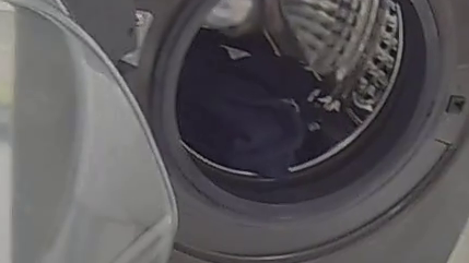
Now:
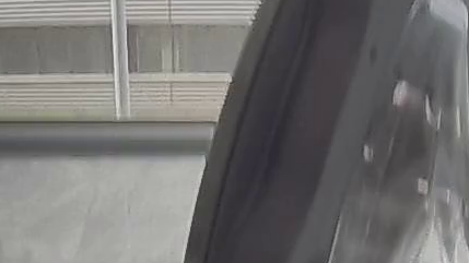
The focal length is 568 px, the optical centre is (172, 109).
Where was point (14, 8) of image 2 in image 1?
out of view
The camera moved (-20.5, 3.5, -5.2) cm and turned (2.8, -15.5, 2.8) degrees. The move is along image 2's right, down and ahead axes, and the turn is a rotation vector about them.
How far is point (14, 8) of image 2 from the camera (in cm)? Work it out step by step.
Same point in image 1: out of view, so can't triangulate
Estimated depth ≈ 134.5 cm
